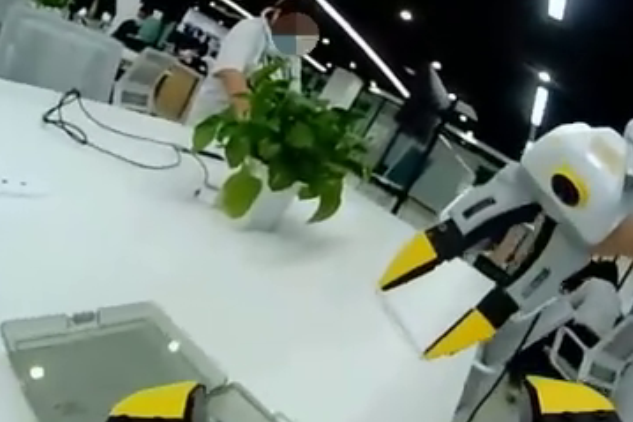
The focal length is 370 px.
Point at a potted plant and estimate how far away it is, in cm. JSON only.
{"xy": [293, 145], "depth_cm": 63.7}
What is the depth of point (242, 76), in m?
1.345
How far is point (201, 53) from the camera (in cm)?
450.0
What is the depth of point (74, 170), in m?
0.478
